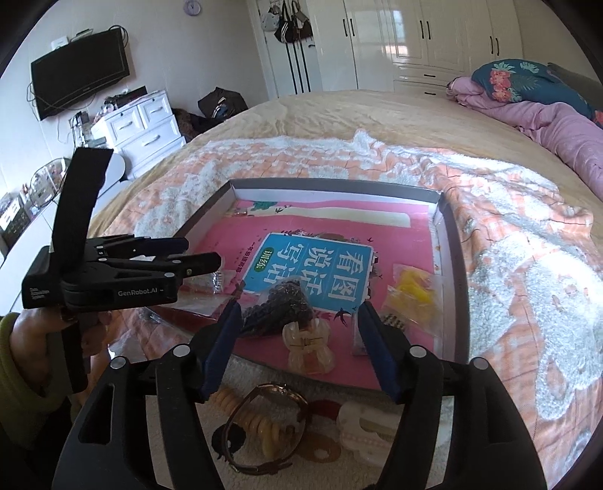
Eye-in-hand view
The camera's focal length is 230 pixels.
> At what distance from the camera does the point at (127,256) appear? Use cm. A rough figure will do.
Approx. 18 centimetres.
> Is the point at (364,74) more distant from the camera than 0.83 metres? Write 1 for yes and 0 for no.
1
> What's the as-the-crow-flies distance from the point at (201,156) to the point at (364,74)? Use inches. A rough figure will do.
Approx. 90 inches.
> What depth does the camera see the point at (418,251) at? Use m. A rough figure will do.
Approx. 0.22 metres.
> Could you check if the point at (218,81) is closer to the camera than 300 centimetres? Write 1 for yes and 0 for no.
1
